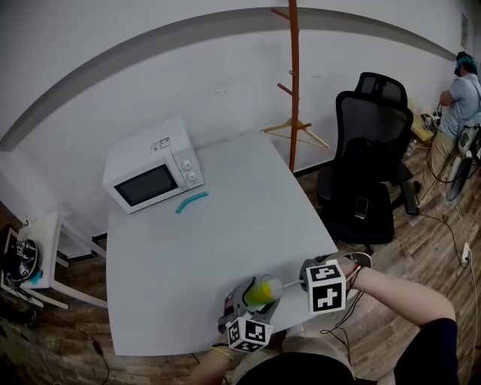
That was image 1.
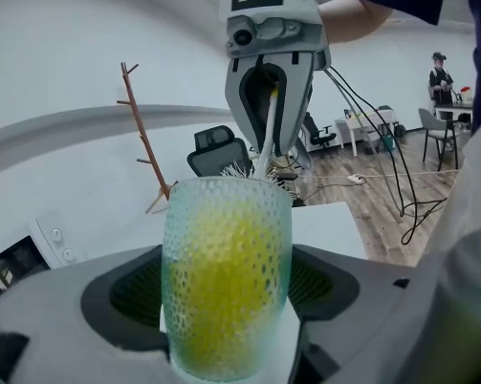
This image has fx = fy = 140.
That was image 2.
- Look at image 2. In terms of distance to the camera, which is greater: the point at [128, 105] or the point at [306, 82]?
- the point at [128, 105]
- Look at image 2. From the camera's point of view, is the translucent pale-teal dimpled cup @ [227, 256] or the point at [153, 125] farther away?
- the point at [153, 125]
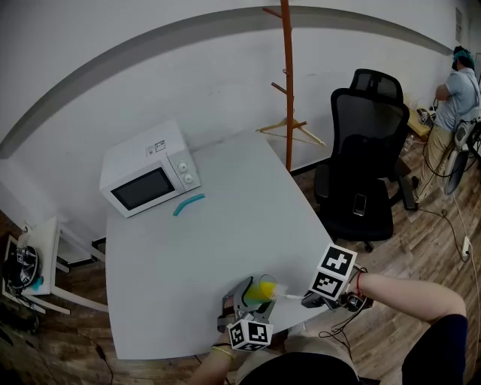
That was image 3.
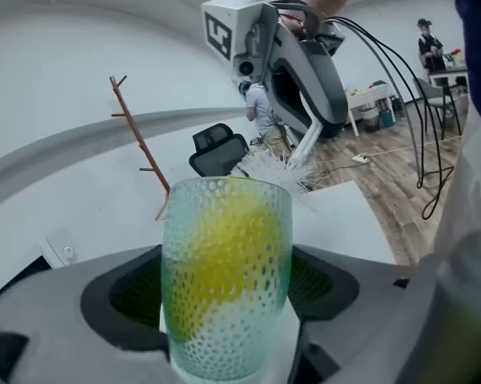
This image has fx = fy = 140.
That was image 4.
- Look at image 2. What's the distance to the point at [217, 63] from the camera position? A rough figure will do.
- around 190cm
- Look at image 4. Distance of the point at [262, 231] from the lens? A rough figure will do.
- around 6cm
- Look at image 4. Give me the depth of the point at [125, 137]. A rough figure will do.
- around 83cm
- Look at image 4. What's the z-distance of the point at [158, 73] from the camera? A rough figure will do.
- around 101cm
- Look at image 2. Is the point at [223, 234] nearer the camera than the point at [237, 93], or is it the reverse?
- the point at [223, 234]
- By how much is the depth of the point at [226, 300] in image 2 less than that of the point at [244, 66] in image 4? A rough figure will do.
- 5cm
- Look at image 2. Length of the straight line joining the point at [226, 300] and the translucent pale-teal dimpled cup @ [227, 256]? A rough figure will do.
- around 3cm
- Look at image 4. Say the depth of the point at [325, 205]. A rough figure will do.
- around 31cm
